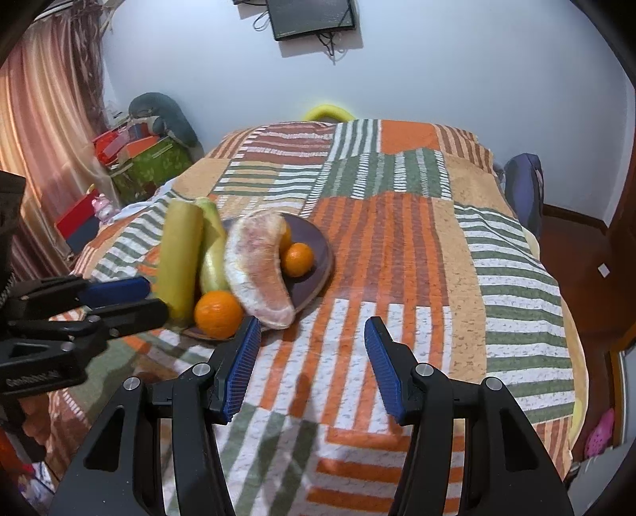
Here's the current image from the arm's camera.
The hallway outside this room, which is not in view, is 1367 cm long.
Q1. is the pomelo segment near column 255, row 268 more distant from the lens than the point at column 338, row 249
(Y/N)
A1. N

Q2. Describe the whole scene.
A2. A plate of fruit sits on a bed covered with a striped, patchwork-style spread, with black gripper jaws with blue pads in the foreground. Behind the bed is a pale wall, with shiny curtains and a pile of belongings to the left. A dark wooden floor shows on the right.

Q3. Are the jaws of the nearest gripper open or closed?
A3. The jaws of the nearest gripper are open.

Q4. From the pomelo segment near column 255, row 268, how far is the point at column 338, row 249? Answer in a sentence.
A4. My estimate is 107 mm.

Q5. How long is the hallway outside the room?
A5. 1367 cm

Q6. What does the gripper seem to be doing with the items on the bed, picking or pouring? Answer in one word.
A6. Picking

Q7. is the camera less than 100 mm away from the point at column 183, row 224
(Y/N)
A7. N

